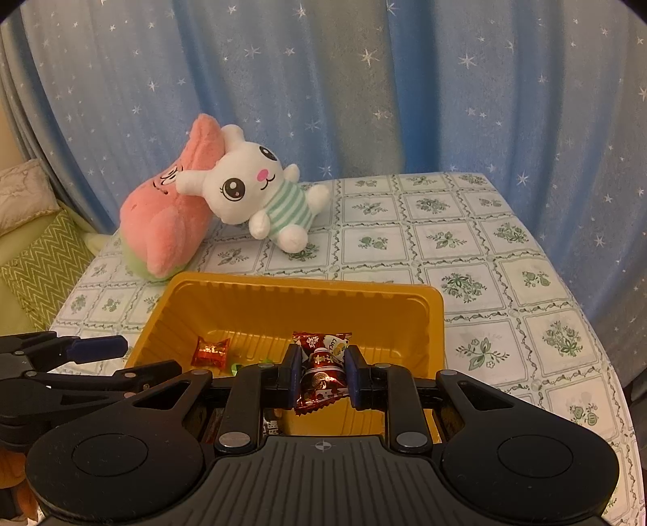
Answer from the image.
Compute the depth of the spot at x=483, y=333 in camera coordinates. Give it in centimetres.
Close to 27.3 cm.
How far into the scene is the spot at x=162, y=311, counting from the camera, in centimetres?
That's 27.4 cm.
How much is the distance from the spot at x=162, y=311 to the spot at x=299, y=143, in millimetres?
My estimate is 485 mm.
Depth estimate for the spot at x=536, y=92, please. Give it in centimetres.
It's roughly 39.0 cm from the lens.
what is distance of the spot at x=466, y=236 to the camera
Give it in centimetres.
The depth is 37.6 cm.
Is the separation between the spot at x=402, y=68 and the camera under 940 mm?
Yes
